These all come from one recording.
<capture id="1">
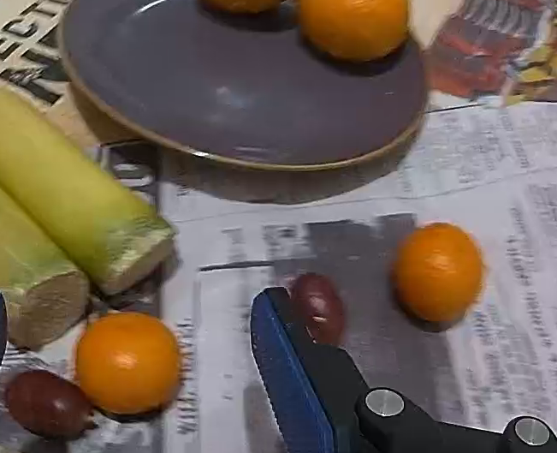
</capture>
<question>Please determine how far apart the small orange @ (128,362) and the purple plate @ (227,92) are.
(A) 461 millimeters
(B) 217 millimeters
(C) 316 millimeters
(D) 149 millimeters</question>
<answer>(D)</answer>
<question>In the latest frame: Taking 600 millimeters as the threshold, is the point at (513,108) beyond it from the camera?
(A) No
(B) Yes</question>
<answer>(A)</answer>
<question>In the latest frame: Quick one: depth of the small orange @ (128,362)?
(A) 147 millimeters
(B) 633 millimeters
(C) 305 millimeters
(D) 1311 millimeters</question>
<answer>(A)</answer>
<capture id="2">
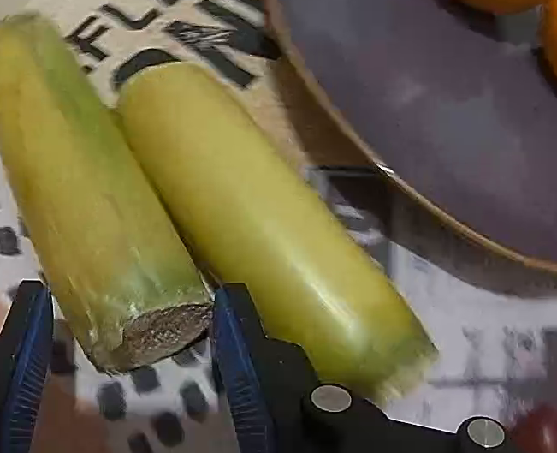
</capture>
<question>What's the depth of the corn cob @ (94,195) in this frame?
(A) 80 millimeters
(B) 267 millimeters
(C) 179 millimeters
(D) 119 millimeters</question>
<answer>(D)</answer>
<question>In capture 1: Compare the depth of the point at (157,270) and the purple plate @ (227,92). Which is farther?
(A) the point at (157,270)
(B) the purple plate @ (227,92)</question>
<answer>(B)</answer>
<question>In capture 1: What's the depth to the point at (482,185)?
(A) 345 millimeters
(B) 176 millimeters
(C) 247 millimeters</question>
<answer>(C)</answer>
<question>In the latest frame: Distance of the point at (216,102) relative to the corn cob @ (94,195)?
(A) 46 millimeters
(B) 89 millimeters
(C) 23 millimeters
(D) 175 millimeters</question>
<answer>(A)</answer>
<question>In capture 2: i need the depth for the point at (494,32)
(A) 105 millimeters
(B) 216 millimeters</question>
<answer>(B)</answer>
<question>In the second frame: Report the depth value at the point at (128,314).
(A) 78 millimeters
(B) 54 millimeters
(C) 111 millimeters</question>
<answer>(C)</answer>
